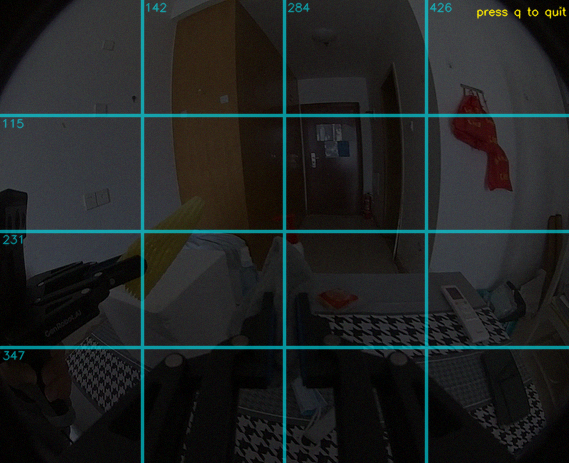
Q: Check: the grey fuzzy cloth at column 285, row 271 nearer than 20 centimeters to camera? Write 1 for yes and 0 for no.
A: 1
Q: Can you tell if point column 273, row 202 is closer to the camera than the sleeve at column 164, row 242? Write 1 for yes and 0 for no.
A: 0
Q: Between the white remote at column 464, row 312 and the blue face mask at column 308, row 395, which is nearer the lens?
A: blue face mask
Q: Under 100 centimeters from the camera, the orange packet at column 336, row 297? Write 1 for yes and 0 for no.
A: 1
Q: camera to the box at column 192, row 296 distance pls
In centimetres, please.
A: 26.2
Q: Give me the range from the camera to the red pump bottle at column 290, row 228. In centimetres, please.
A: 39.7
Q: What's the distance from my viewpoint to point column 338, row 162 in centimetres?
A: 353.6
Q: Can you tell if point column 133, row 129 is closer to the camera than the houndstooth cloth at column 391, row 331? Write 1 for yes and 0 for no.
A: 0
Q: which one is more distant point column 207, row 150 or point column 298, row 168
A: point column 298, row 168
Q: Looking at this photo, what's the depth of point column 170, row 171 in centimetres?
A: 144.6
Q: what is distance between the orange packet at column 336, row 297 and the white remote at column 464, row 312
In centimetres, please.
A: 28.9
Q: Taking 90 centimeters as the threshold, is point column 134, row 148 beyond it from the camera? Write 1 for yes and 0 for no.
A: 1
